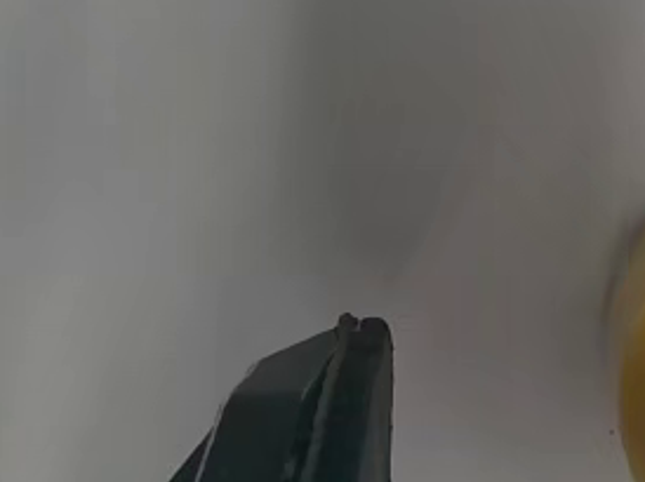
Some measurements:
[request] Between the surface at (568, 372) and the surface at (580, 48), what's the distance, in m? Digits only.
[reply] 0.035
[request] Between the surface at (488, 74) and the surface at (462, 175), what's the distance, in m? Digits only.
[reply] 0.011
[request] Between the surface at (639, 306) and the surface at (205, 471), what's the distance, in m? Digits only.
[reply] 0.045
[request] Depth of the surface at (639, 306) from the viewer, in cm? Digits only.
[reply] 8.9
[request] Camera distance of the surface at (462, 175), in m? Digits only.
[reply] 0.099
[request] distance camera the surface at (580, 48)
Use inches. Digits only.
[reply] 3.7
